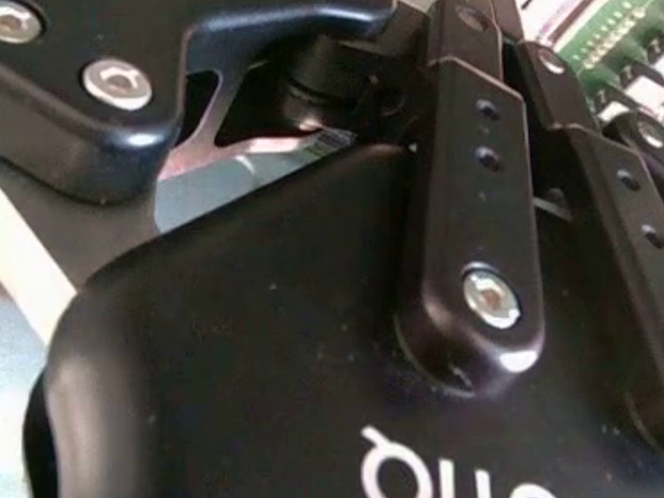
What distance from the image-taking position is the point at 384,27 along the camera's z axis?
105 mm

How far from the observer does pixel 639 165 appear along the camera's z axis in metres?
0.093

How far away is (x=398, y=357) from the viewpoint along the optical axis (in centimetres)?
6.2

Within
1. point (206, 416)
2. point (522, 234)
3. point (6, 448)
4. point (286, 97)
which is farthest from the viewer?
point (6, 448)

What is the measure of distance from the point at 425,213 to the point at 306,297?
0.050 feet

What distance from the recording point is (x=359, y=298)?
66mm

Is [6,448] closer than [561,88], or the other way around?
[561,88]

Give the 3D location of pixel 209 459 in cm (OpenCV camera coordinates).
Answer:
(-0.8, 1.4, 5.0)

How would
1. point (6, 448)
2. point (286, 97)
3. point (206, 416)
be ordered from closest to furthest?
point (206, 416) < point (286, 97) < point (6, 448)

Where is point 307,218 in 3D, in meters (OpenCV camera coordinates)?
(-0.002, -0.003, 0.071)

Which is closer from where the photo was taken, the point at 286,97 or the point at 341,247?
the point at 341,247

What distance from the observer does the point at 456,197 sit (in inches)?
2.85

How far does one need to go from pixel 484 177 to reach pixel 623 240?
1.8 cm

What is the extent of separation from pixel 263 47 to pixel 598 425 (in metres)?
0.063

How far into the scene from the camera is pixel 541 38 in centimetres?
17.8

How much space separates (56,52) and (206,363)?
0.037 metres

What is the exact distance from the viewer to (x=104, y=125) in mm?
67

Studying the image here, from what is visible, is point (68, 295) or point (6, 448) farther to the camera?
point (6, 448)

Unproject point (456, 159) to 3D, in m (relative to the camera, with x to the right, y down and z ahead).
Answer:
(0.014, -0.010, 0.077)

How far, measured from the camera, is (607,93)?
0.191 metres

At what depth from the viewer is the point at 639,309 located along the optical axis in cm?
7.1

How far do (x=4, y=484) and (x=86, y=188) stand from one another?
0.106 metres

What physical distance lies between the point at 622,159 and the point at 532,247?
1.18 inches
